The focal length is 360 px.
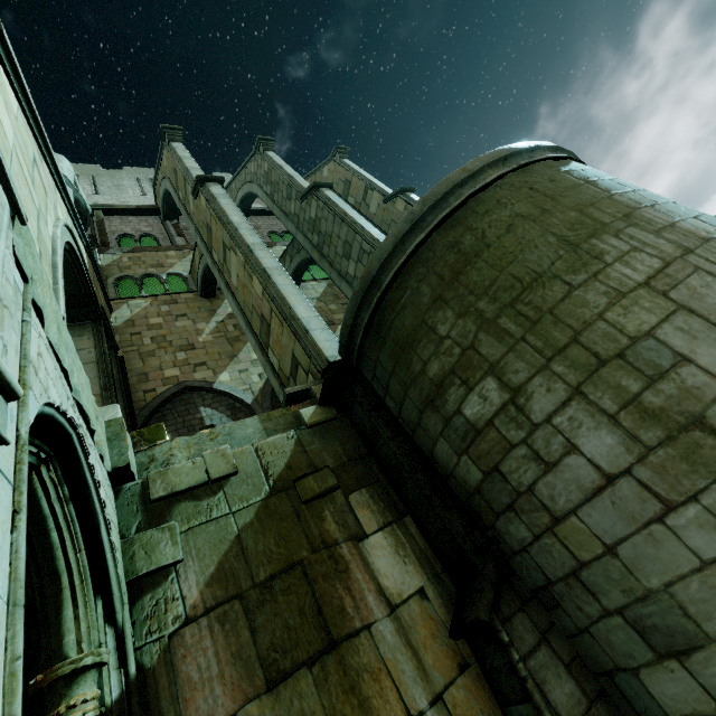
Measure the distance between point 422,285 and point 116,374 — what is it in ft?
34.2

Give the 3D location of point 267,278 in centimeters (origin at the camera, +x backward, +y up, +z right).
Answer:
(-858, 192, -216)

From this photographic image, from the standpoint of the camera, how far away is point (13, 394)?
165 cm

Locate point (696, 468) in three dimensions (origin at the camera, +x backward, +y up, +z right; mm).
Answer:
(-2895, -891, 2736)

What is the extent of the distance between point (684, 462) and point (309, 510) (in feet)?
13.3

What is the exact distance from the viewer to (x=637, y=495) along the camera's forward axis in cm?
309

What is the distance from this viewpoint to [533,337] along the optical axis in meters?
3.85

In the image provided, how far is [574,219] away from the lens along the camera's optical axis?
4.20 metres

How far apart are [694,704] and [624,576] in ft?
3.10

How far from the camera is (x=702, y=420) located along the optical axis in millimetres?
2945

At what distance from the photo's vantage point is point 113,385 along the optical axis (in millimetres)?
7832

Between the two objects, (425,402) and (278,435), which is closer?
(425,402)

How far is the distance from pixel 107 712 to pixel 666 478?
16.3ft

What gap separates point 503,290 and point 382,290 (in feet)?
5.65

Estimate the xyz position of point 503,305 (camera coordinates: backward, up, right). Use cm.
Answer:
(-412, 60, 168)

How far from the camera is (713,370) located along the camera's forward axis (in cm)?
303

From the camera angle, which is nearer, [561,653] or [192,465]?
[561,653]

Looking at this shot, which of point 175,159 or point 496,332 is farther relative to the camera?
point 175,159

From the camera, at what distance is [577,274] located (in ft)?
12.6

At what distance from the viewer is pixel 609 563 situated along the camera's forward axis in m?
3.21

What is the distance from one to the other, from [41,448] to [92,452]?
28.7 inches

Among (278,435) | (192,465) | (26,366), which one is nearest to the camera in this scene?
(26,366)

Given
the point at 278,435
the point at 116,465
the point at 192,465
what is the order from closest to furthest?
the point at 116,465 < the point at 192,465 < the point at 278,435
